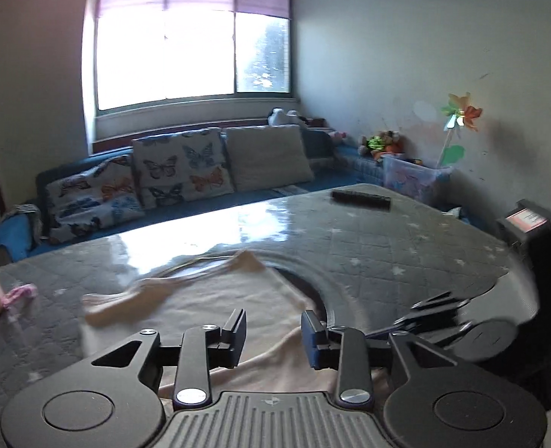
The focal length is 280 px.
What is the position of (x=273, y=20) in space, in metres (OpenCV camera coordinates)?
(-0.016, -2.281, 2.515)

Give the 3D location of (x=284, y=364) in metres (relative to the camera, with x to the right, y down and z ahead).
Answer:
(0.009, 0.139, 0.255)

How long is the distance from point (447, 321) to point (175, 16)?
305.0 centimetres

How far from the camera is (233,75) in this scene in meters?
2.597

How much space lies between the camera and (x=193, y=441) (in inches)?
1.66

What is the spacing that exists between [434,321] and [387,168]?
1.713m

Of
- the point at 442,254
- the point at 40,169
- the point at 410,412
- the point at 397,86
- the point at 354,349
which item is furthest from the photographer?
the point at 397,86

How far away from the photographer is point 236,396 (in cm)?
5.7

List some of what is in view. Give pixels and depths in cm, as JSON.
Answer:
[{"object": "shirt", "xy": [211, 303], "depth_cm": 34.9}, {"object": "black remote", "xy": [360, 199], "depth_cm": 70.5}]

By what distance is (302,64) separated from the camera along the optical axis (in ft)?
8.746

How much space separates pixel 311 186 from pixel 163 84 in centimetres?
175.6

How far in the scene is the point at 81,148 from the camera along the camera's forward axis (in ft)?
5.073

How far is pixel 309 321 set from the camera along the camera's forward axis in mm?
118

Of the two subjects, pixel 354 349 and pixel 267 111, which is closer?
pixel 354 349

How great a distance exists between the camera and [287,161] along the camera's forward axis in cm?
201.7

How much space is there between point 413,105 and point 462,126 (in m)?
0.474

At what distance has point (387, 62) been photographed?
69.28 inches

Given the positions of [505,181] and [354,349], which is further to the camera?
[505,181]
